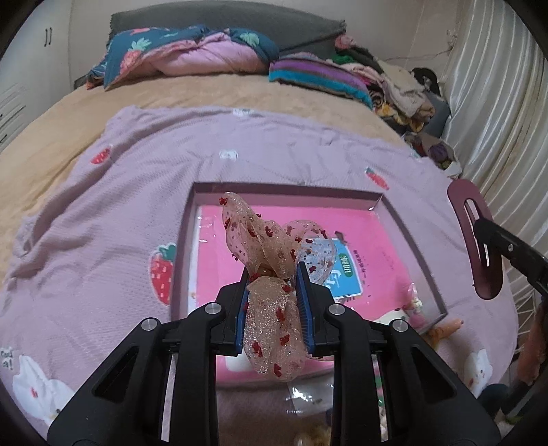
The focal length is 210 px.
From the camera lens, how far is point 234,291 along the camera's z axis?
0.291 ft

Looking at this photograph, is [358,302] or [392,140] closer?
[358,302]

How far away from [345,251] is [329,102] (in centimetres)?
80.8

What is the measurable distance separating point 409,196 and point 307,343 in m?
0.448

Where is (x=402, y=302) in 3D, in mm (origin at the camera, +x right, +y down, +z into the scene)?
(170, 110, 225)

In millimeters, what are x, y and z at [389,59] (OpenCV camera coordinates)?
(1197, -1644, 1462)

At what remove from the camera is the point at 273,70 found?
887 mm

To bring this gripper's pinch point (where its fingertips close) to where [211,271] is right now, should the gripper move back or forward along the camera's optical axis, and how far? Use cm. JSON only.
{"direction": "forward", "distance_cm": 8.5}

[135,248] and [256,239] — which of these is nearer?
[256,239]

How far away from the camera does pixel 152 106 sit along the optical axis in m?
0.517

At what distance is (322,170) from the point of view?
0.384 meters

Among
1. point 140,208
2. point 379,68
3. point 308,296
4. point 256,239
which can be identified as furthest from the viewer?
point 379,68

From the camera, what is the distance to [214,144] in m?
0.369

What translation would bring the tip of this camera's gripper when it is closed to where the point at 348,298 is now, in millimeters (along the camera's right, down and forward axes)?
(86, 58, 90)

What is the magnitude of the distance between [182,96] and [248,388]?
30.91 inches

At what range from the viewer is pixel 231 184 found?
26.9cm

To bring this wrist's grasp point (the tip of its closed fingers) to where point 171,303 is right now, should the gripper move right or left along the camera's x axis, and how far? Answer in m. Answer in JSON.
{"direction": "left", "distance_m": 0.084}

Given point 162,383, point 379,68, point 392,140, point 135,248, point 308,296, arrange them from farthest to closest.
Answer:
point 379,68 → point 392,140 → point 135,248 → point 308,296 → point 162,383

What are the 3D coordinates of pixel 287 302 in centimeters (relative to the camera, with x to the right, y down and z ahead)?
(0.7, 4.2, 10.0)

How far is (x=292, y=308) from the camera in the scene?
0.324ft

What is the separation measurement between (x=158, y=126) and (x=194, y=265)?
1.104 feet

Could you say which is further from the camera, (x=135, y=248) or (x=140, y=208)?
(x=140, y=208)

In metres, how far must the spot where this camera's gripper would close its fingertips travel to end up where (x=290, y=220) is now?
0.164

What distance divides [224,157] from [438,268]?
0.419 meters

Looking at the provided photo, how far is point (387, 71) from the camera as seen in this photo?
4.251 ft

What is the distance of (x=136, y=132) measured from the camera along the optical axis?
1.108 ft

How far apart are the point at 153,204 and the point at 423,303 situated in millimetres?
389
